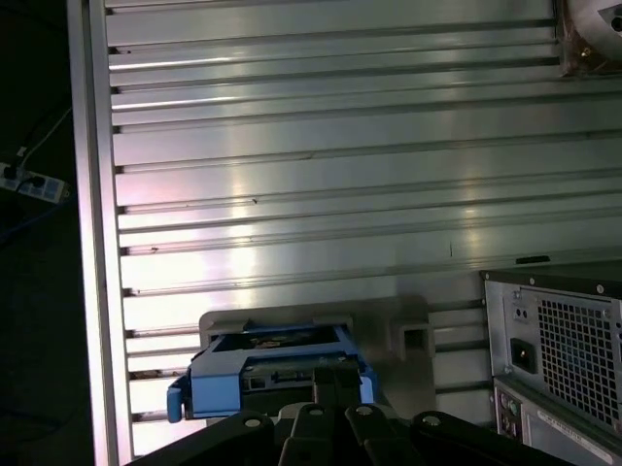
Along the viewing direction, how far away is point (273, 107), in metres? Point (273, 107) sits about 0.377 m away.
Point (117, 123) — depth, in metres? The depth is 0.373 m.
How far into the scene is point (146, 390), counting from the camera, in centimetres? 36.4 cm or so.
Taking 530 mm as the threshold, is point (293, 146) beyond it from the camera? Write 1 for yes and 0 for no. 0
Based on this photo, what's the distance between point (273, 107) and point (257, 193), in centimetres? About 8.7 cm, straight-line.
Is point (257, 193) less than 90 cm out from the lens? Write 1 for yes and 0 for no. 1
